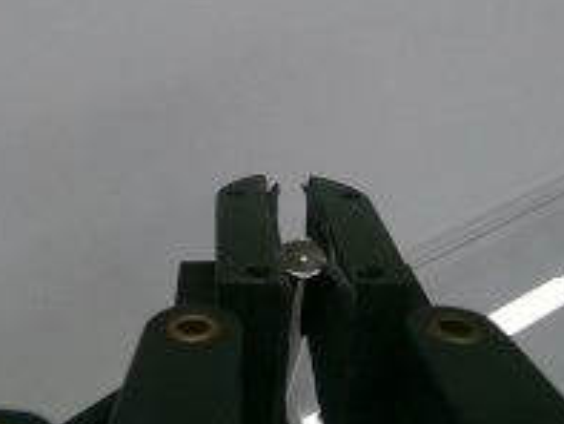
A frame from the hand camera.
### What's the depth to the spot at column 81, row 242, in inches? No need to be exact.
I'd say 6 inches.

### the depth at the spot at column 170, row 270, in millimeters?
Around 154 millimeters.

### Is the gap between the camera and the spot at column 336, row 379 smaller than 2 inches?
No

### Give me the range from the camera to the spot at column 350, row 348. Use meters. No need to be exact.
Maybe 0.08 meters.

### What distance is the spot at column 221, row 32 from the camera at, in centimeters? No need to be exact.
It's about 20 centimeters away.

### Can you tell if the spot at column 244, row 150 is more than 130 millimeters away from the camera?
Yes

